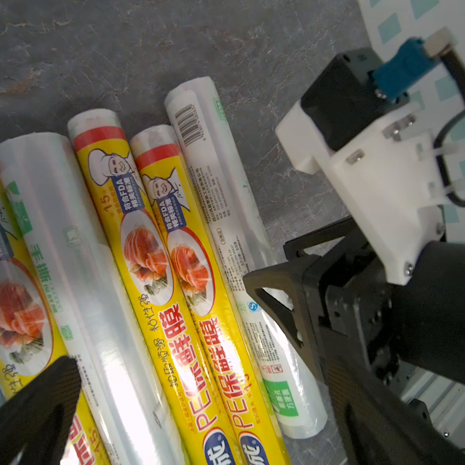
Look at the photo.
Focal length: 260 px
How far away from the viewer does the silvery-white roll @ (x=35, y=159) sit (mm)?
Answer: Approx. 165 millimeters
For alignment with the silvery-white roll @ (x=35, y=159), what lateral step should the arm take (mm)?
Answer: 104 millimeters to the left
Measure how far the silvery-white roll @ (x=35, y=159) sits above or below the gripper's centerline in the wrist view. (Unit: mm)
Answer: 49 millimeters up
